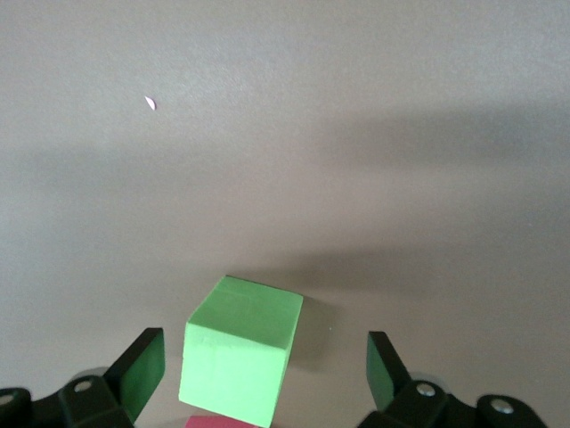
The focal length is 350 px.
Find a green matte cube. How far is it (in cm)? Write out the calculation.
Pixel: (240, 348)
Edge pixels: (185, 335), (287, 362)
Span in pixels = √((287 - 185)² + (362 - 335)²) = 106 px
True span ≈ 6.0 cm
Distance = focal length · true span / span in pixels = 350 · 6.0 / 106 = 19.8 cm
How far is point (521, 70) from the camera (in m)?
0.187
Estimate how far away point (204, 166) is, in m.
0.225
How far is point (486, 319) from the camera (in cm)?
23.3
